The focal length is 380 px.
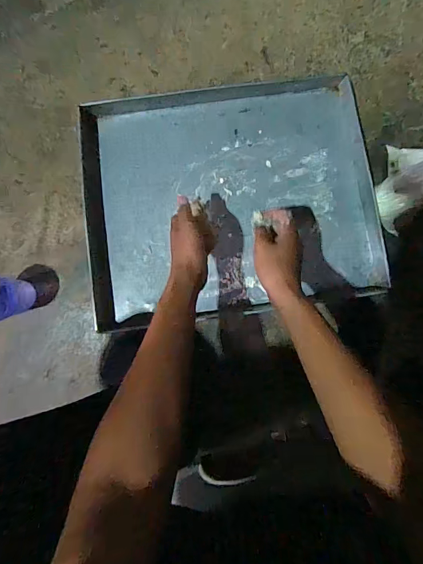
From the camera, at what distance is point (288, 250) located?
1.646 ft

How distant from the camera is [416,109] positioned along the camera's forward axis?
69.1cm

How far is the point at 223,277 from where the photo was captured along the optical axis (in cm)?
69.5

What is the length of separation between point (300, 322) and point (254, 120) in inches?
16.96

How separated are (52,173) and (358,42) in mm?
668

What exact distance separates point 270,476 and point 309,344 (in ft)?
1.095

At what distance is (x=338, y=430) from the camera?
0.415 meters

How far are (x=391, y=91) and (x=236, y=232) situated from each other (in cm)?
42.8

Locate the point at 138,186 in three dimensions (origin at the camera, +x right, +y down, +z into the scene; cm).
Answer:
(-13.8, -18.5, 70.3)

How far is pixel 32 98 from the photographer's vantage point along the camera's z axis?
702 millimetres

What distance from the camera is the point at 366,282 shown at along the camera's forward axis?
2.243 feet

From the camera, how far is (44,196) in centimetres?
70.4

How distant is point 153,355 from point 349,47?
2.323ft

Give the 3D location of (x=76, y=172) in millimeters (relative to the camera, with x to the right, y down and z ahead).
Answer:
(-252, -209, 691)

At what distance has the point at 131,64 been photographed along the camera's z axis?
2.292 feet

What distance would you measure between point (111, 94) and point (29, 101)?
0.161 m

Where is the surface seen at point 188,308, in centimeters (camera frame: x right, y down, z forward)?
(-2.8, 3.1, 49.2)

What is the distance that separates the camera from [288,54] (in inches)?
27.49
